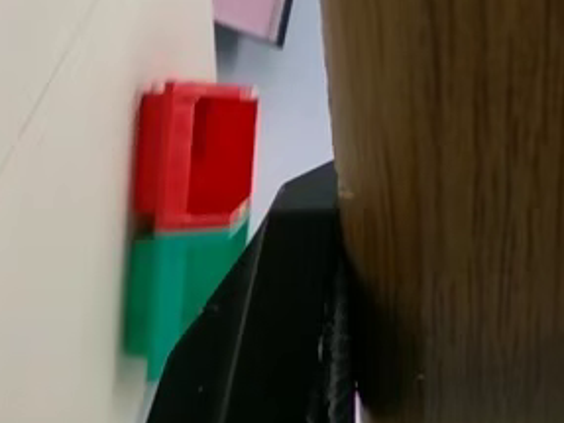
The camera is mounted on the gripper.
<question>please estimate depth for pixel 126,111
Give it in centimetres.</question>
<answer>51.7 cm</answer>
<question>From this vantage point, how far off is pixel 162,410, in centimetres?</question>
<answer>6.3 cm</answer>
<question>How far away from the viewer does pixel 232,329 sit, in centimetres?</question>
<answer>6.8 cm</answer>
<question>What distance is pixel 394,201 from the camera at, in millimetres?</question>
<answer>62 mm</answer>
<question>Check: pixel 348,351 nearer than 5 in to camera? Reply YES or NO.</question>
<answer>YES</answer>
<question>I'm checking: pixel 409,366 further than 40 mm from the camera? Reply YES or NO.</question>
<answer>YES</answer>
